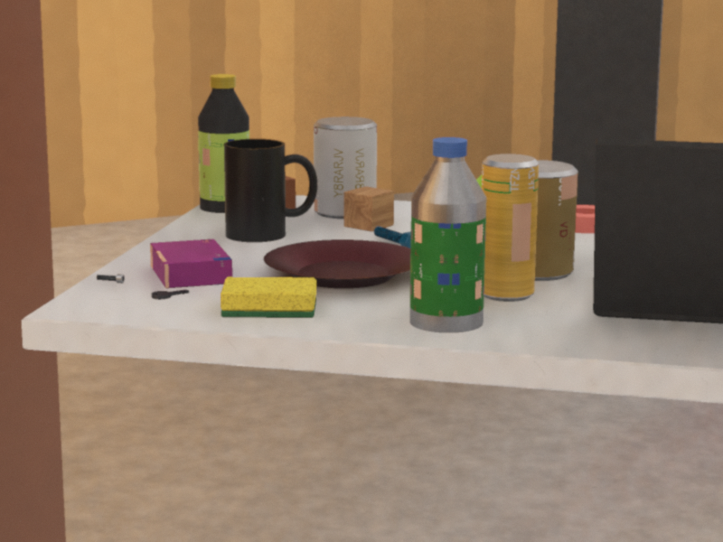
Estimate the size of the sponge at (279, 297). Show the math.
Actual size ~ 8.6 cm
Edges: (220, 297), (315, 297)
Size in the image = 315 - 220 = 95 px
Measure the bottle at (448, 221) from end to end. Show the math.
Actual size ~ 17.2 cm
Edges: (446, 332), (450, 137)
Size in the image = sqrt((450 - 446)**2 + (332 - 137)**2) = 195 px
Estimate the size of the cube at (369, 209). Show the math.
Actual size ~ 5.7 cm
Edges: (343, 209), (393, 209)
Size in the image = 393 - 343 = 50 px
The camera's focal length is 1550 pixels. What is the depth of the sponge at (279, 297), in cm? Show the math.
Distance from the camera = focal length * actual size / size in the image = 1550 * 8.6 / 95 = 140.3 cm
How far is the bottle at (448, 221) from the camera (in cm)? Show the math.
Distance from the camera = focal length * actual size / size in the image = 1550 * 17.2 / 195 = 136.7 cm
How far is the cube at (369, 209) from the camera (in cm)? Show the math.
Distance from the camera = focal length * actual size / size in the image = 1550 * 5.7 / 50 = 176.7 cm
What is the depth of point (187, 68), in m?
5.24
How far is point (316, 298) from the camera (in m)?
1.48
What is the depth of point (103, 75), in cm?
511.0
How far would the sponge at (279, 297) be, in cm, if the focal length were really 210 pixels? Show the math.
Distance from the camera = focal length * actual size / size in the image = 210 * 8.6 / 95 = 19.0 cm
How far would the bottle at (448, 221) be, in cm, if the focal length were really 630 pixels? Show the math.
Distance from the camera = focal length * actual size / size in the image = 630 * 17.2 / 195 = 55.6 cm
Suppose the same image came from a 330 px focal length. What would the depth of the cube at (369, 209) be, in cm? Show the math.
Distance from the camera = focal length * actual size / size in the image = 330 * 5.7 / 50 = 37.6 cm
